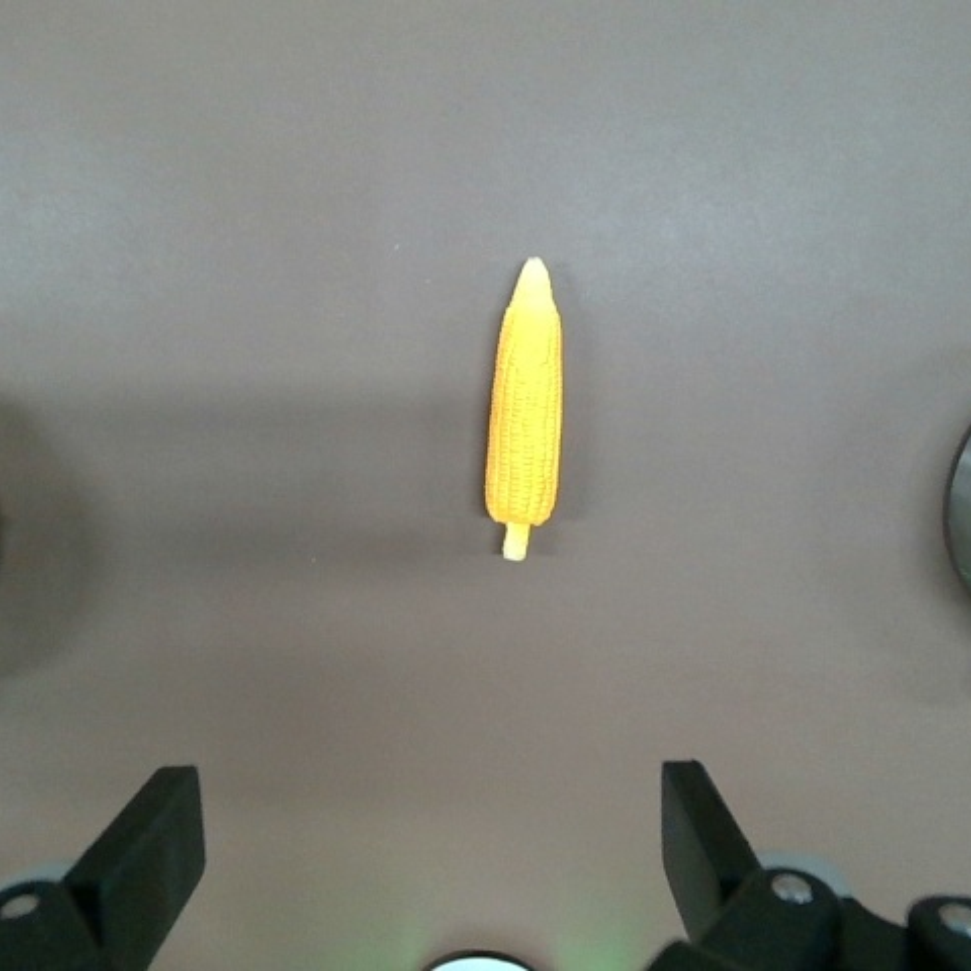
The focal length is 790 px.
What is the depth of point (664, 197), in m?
0.524
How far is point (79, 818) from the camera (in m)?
0.675
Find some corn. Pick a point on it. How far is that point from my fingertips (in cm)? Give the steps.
Where the fingertips would meet: pixel (434, 773), depth ≈ 16.4 cm
Corn: pixel (524, 446), depth ≈ 52.9 cm
Forward = object depth − fingertip depth = 52.9 − 16.4 = 36.5 cm
Right of the fingertips ≈ 3.7 cm
Down from the fingertips ≈ -8.8 cm
Distance = √(forward² + right² + down²) = √(36.5² + 3.7² + (-8.8)²) = 37.7 cm
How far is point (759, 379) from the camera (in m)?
0.547
